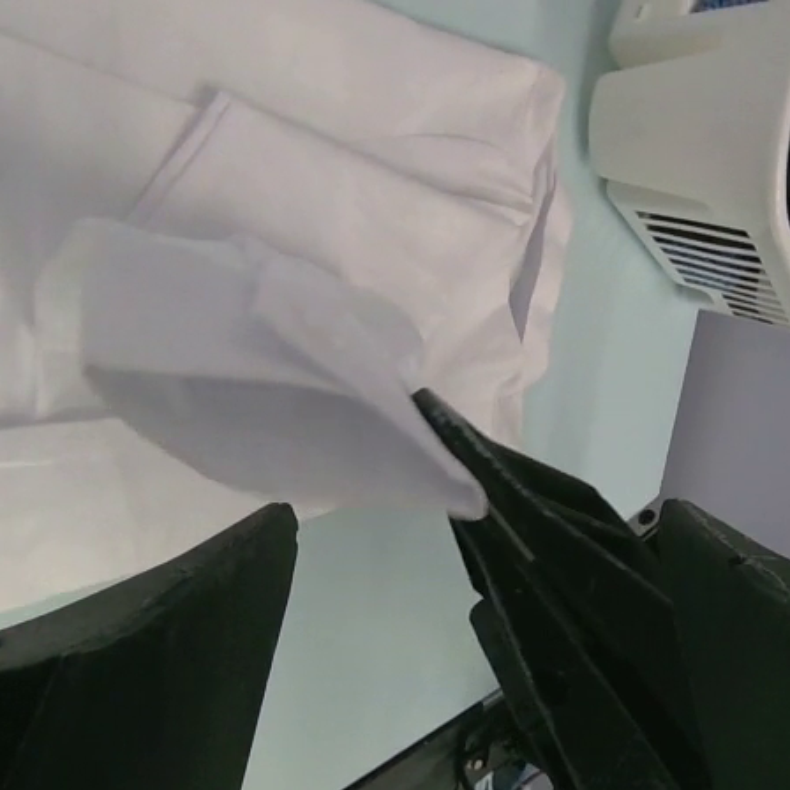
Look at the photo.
TCP to the raised cloth at pixel (245, 371) along tool axis	2.5 cm.
required lateral move for the raised cloth at pixel (245, 371)	Left.
